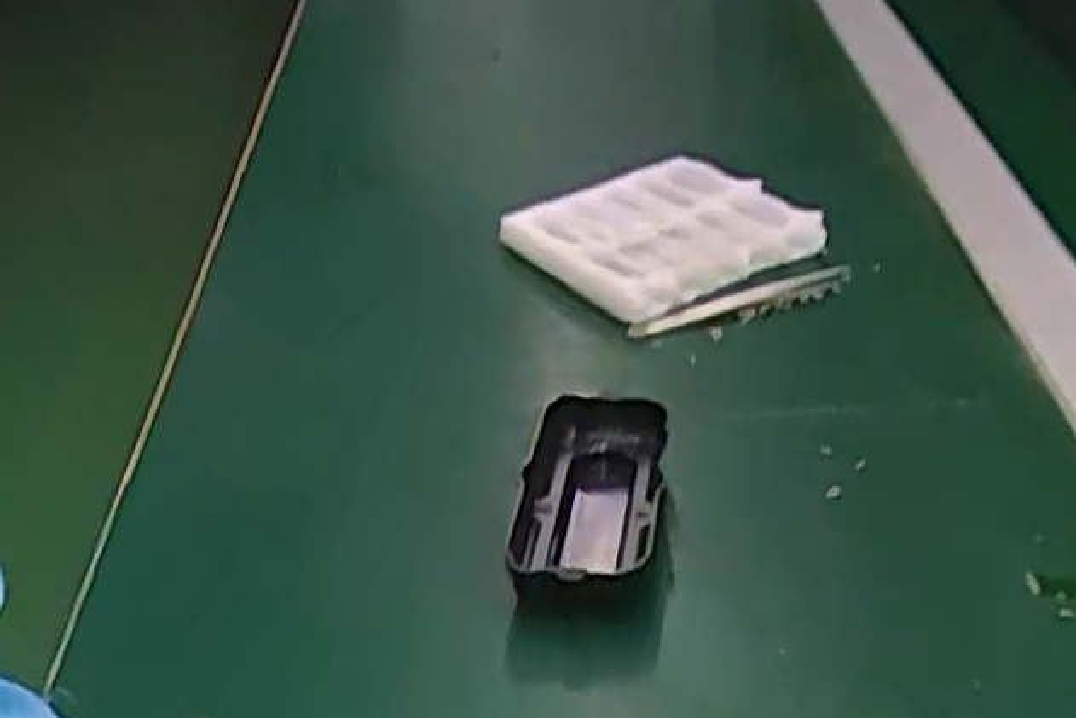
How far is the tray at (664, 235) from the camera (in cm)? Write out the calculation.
Endpoints: (500, 223), (827, 235)
Physical span ≈ 17.6 cm
Span in the image = sqrt((827 - 500)^2 + (235 - 223)^2) = 327 px
Focal length ≈ 1350 px
Distance = focal length * physical span / span in the image = 1350 * 17.6 / 327 = 72.7 cm
